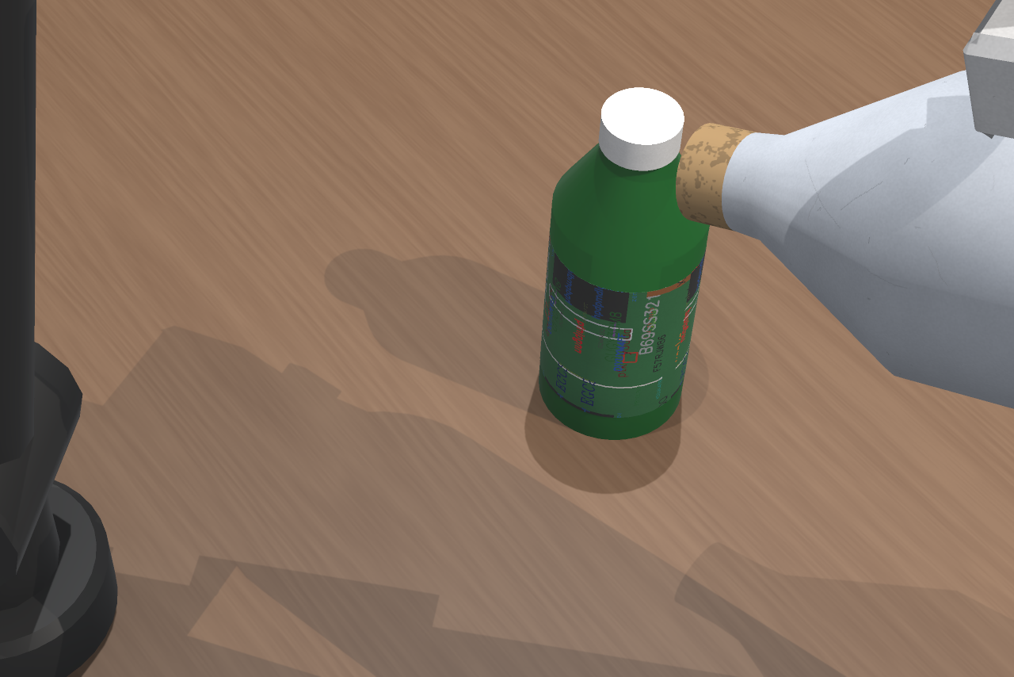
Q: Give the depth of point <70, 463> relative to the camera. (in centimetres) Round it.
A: Approx. 76 centimeters
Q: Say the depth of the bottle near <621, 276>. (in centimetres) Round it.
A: Approx. 70 centimeters
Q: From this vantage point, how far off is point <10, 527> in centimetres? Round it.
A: Approx. 62 centimeters
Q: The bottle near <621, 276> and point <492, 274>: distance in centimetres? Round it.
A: Approx. 14 centimeters
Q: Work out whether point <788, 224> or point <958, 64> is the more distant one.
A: Point <958, 64>
